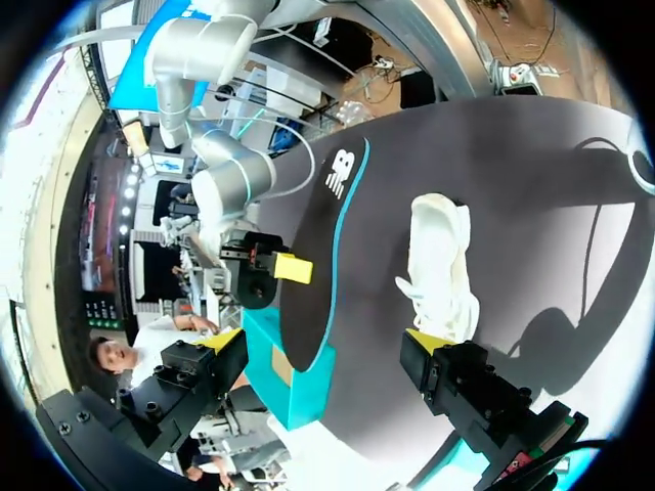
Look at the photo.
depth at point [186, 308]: 493.4 centimeters.
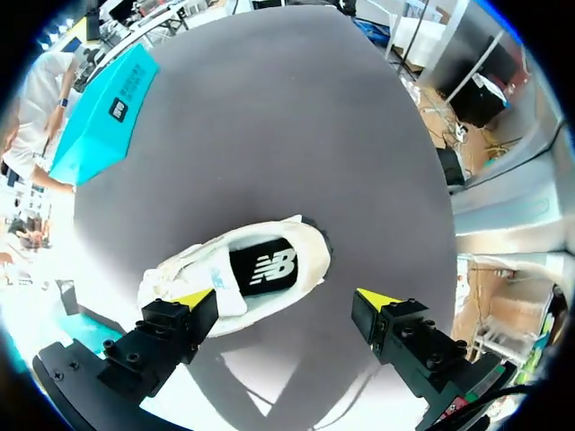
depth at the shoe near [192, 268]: 16.5 centimeters.
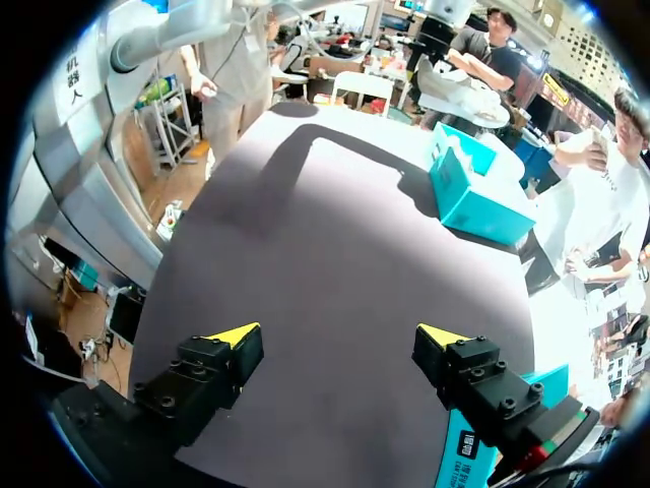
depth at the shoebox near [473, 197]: 41.8 centimeters.
